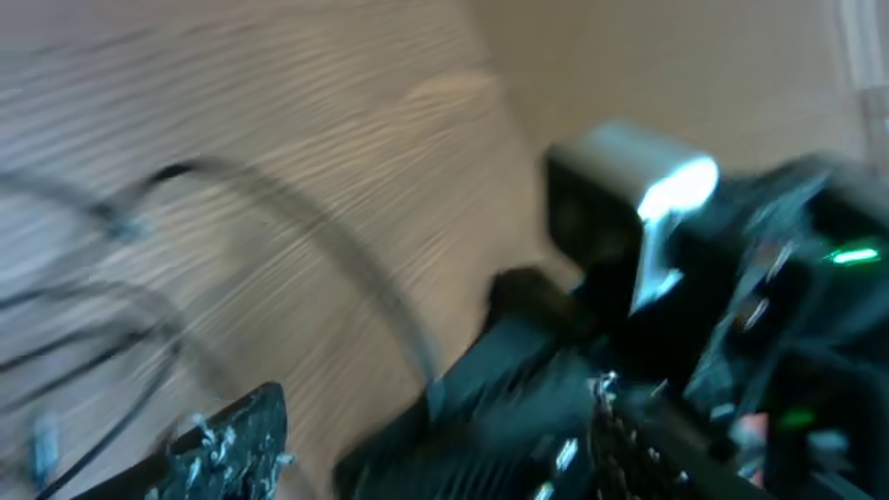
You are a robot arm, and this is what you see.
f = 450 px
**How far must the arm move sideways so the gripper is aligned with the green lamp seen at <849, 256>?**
13.6 cm to the right

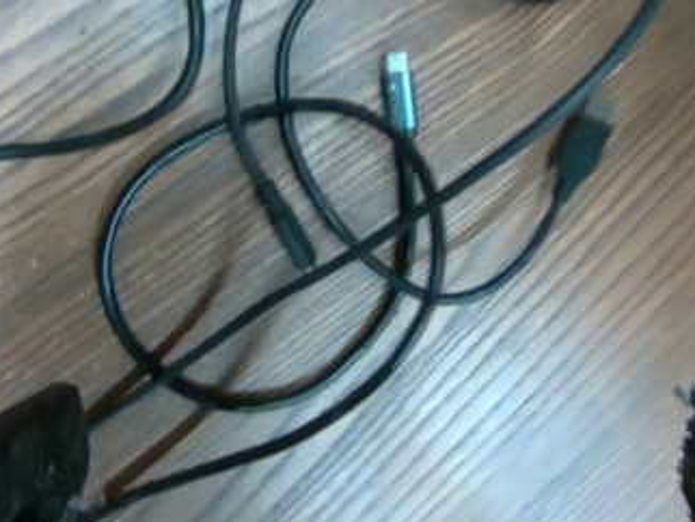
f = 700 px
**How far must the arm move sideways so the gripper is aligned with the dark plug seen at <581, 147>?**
7.5 cm to the right

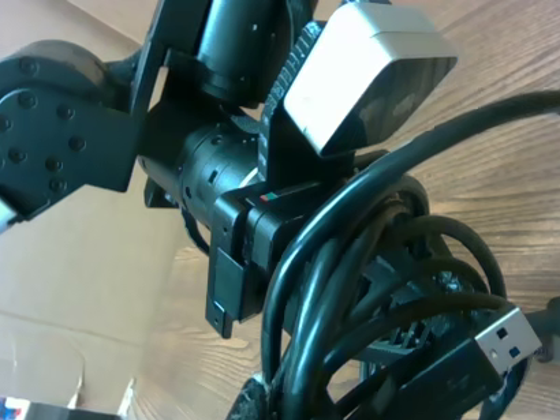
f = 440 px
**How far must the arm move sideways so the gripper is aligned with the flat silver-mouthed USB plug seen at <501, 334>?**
6.4 cm to the right

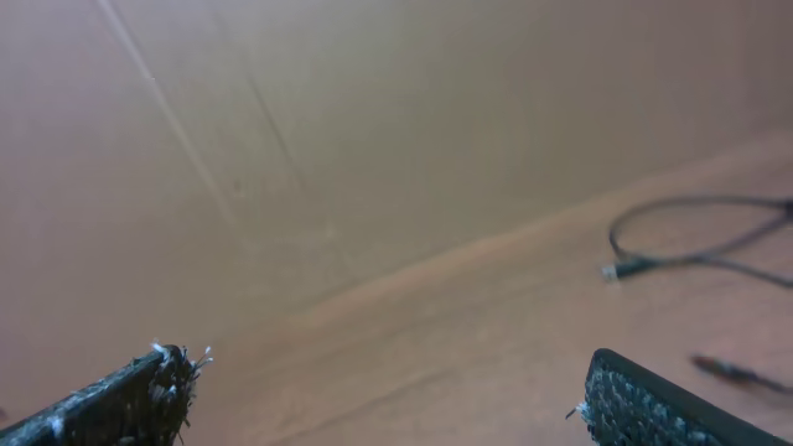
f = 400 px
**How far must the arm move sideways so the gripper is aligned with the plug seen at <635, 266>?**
24.3 cm to the right

